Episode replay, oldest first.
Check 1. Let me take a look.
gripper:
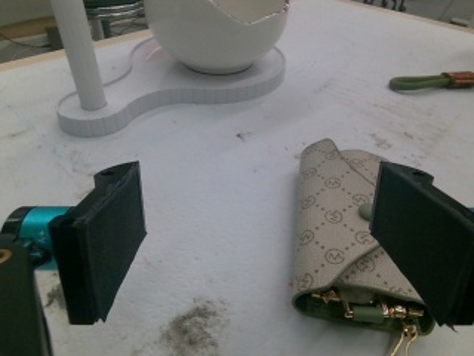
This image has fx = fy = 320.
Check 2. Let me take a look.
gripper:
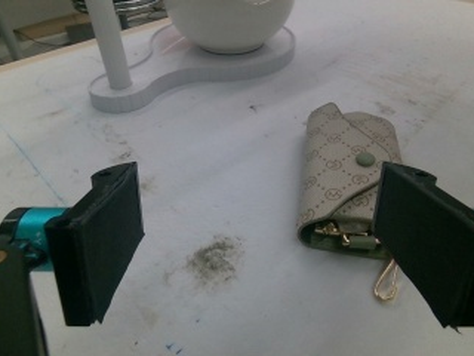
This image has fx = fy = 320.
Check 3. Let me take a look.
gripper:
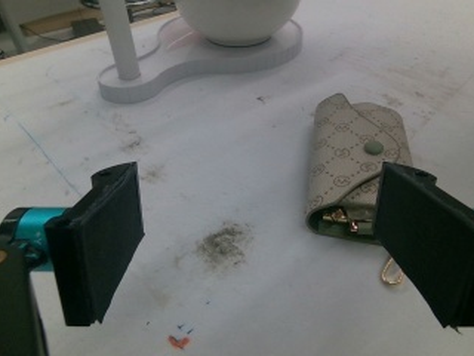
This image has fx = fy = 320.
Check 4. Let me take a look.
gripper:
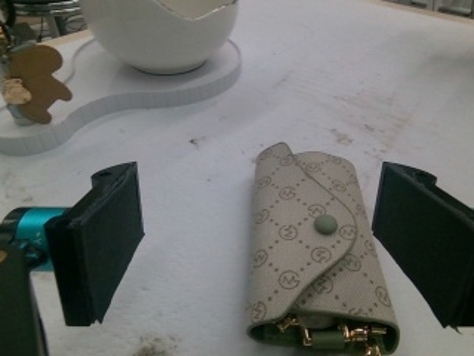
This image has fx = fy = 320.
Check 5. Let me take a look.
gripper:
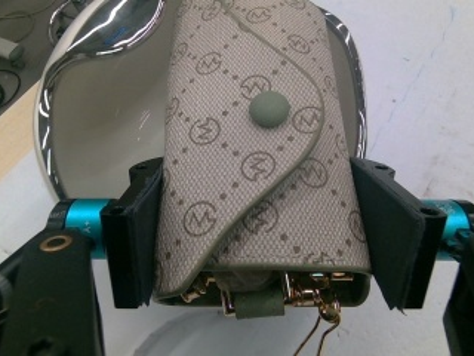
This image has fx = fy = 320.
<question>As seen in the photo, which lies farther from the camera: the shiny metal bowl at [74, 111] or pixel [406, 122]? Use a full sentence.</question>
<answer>Between the shiny metal bowl at [74, 111] and pixel [406, 122], the object deeper in the scene is pixel [406, 122].</answer>
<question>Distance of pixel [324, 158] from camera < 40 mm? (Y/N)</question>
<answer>N.</answer>
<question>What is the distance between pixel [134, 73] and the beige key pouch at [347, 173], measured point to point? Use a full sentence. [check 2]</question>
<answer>Going straight from pixel [134, 73] to the beige key pouch at [347, 173] covers 232 mm.</answer>
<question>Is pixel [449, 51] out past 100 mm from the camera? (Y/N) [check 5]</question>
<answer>Y.</answer>
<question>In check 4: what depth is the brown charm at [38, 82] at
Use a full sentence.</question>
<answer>Seen from the camera, the brown charm at [38, 82] lies at a depth of 210 mm.</answer>
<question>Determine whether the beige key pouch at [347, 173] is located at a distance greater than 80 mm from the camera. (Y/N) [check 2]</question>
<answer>Y.</answer>
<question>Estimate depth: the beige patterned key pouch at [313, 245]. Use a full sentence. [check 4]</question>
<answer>The distance from the camera to the beige patterned key pouch at [313, 245] is 145 mm.</answer>
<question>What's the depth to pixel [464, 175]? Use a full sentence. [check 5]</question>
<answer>The depth of pixel [464, 175] is 191 mm.</answer>
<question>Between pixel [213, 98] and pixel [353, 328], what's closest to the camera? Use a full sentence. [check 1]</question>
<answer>For pixel [213, 98] versus pixel [353, 328], closer to the camera is pixel [353, 328].</answer>
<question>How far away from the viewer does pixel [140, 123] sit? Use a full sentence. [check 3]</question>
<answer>Pixel [140, 123] appears at a camera distance of 261 mm.</answer>
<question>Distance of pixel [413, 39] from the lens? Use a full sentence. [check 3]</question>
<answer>Pixel [413, 39] is at a depth of 403 mm.</answer>
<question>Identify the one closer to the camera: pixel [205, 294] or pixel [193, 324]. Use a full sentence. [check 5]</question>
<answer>Of pixel [205, 294] and pixel [193, 324], nearest the camera position is pixel [205, 294].</answer>
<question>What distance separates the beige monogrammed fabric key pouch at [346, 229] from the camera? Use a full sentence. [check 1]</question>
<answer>Measured from the camera, the beige monogrammed fabric key pouch at [346, 229] is 158 mm away.</answer>
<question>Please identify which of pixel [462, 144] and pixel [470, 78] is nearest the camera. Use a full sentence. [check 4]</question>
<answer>Between pixel [462, 144] and pixel [470, 78], the one that comes first in depth is pixel [462, 144].</answer>
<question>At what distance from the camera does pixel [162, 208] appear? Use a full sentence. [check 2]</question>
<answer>The camera sees pixel [162, 208] at a depth of 199 mm.</answer>
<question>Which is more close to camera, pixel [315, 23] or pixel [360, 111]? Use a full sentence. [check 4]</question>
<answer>Looking at pixel [315, 23] and pixel [360, 111], the camera sits closer to pixel [360, 111].</answer>
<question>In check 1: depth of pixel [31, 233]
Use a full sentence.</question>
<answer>Pixel [31, 233] sits 78 mm from the camera.</answer>
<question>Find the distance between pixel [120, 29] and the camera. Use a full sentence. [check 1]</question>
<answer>The z-distance from the camera to pixel [120, 29] is 1526 mm.</answer>
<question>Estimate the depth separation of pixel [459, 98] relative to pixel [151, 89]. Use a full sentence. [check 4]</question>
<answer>From the camera, pixel [459, 98] is more distant than pixel [151, 89] by 47 mm.</answer>
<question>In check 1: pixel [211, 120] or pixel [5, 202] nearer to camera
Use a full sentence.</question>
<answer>Out of pixel [211, 120] and pixel [5, 202], closest to the camera is pixel [5, 202].</answer>
